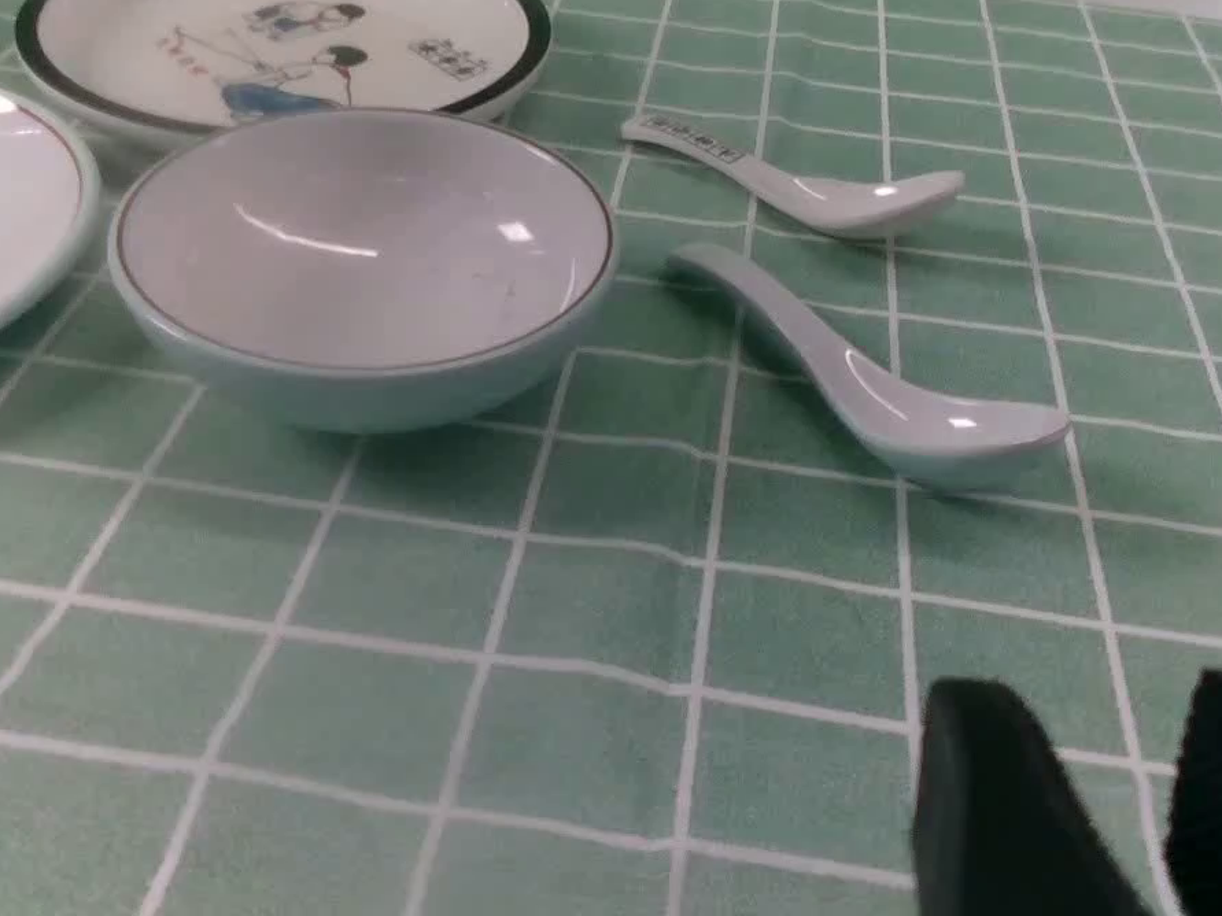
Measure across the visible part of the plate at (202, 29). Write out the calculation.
Real span ≈ 18.8 cm
Edge pixels: (20, 52), (542, 5)
Span in pixels = √((542 − 20)² + (52 − 5)²) = 524 px
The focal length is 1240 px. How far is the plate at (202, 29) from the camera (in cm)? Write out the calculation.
Depth = focal length × real span ÷ span in pixels = 1240 × 18.8 ÷ 524 = 44.5 cm
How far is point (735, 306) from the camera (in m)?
0.391
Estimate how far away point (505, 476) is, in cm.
32.6
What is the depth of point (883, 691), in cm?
28.4
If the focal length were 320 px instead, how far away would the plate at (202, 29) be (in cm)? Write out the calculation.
Depth = focal length × real span ÷ span in pixels = 320 × 18.8 ÷ 524 = 11.5 cm
